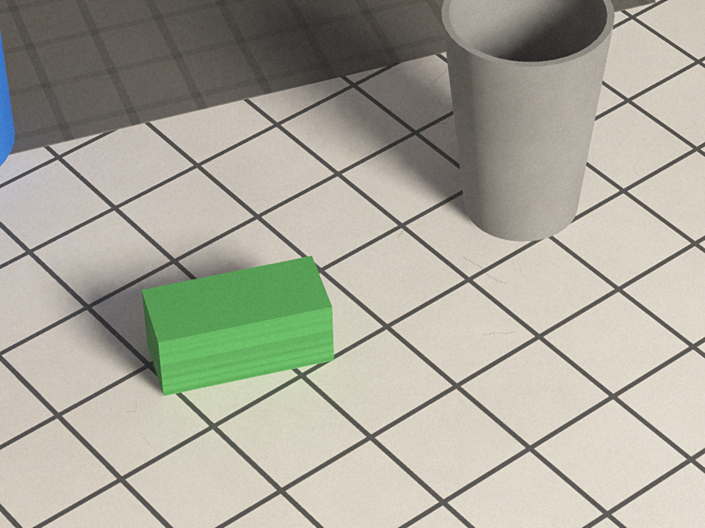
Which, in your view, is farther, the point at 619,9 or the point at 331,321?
the point at 619,9

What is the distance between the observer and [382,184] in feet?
3.670

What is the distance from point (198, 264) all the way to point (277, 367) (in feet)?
0.248

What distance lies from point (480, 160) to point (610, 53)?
15.2 cm

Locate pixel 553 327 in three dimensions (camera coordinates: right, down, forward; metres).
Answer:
(0.084, 0.027, 1.049)

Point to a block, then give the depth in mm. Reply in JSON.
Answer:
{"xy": [238, 325], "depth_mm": 1009}

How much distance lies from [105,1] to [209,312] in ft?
0.860

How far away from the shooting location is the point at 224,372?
1024 mm

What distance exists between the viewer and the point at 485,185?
107.0 cm

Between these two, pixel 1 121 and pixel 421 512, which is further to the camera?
pixel 1 121

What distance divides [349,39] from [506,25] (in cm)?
13.8

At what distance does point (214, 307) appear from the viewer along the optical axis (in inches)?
40.04

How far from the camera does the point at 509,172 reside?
3.469 ft

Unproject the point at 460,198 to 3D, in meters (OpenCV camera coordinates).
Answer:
(0.048, -0.029, 1.111)

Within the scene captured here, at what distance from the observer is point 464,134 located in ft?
3.478

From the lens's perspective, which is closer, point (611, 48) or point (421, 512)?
point (421, 512)

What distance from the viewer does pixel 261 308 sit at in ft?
3.334

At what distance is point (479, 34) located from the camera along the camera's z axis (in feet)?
3.517
